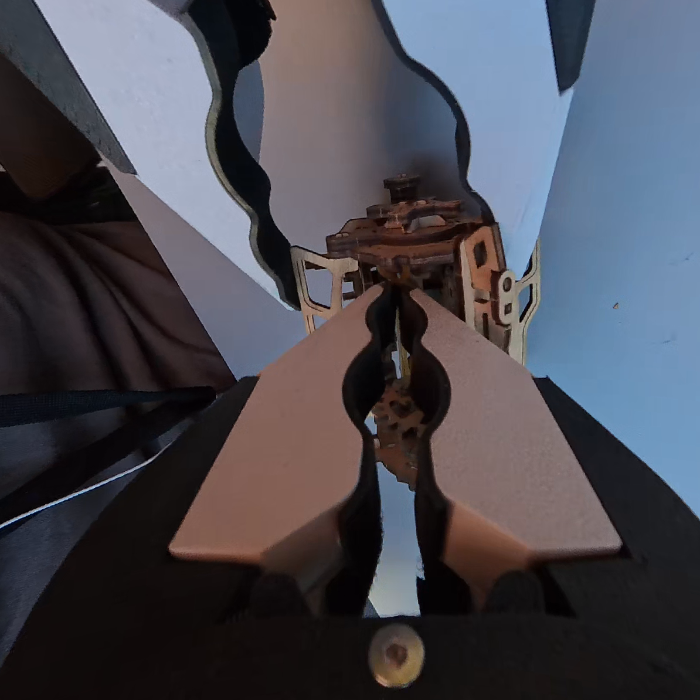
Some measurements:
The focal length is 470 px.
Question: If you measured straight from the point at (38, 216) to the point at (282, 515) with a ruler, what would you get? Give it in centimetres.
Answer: 49.2

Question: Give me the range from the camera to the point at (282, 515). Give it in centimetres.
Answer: 7.2

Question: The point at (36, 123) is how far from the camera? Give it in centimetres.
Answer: 38.7

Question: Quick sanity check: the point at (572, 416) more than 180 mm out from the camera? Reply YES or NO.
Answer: NO.

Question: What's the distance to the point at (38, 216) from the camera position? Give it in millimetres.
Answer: 459

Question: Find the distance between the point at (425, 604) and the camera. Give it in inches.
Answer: 10.8

